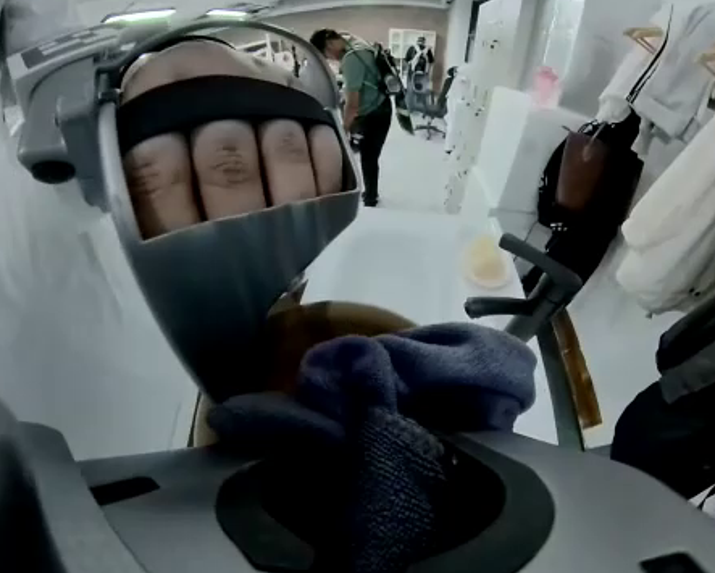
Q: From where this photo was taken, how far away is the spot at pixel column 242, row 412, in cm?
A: 8.0
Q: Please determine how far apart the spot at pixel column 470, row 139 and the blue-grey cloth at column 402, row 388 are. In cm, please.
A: 196.0
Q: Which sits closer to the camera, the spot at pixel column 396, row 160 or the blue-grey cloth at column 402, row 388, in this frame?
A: blue-grey cloth at column 402, row 388
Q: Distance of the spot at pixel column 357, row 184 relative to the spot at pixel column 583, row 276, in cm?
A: 113.5
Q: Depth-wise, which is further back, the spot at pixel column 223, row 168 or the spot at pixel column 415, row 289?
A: spot at pixel column 415, row 289
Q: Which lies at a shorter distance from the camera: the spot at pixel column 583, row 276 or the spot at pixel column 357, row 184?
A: spot at pixel column 357, row 184
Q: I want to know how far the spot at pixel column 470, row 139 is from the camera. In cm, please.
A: 150.5
